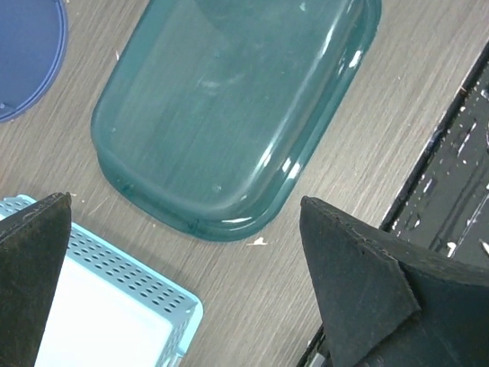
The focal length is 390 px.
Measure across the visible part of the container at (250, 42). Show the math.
True span ≈ 23.6 cm
Edge pixels: (139, 22), (327, 123)
Span in the image = √((327 - 139)² + (123 - 22)²) = 213 px
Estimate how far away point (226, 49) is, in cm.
38.9
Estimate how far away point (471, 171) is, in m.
0.393
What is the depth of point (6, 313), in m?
0.097
